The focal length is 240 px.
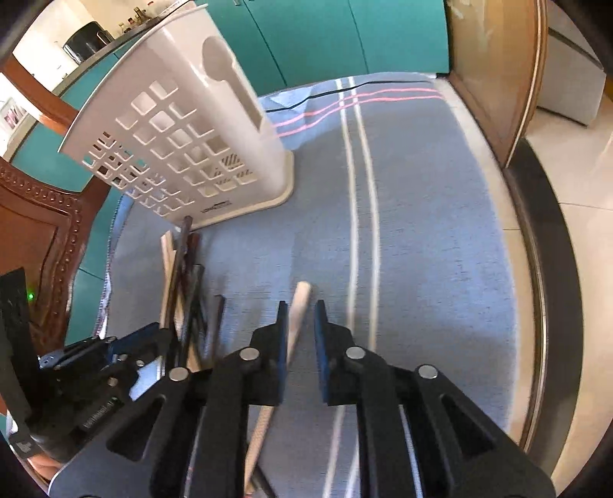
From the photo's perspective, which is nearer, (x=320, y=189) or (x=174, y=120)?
(x=174, y=120)

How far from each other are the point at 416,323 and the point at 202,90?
16.4cm

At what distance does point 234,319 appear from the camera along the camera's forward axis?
0.501ft

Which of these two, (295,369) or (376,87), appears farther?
(376,87)

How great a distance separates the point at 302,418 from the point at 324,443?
2.1cm

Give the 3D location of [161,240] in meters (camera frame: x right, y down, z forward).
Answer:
(-0.146, -0.009, 0.210)

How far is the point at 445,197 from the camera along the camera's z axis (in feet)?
0.435

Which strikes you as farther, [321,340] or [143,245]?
[143,245]

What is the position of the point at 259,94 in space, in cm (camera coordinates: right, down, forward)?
(-23.0, -81.0, 103.0)

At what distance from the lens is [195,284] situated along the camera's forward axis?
0.159 metres

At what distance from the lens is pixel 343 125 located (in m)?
0.185

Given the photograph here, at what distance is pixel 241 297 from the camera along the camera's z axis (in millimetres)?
157

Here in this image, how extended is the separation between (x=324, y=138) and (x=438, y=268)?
0.139m

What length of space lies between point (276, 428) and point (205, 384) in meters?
0.082

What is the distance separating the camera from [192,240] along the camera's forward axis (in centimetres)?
18.6

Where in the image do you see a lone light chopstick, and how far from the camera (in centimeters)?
(299,307), 13.2 centimeters

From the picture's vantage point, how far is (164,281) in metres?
0.189

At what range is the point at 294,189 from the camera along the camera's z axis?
17.8 centimetres
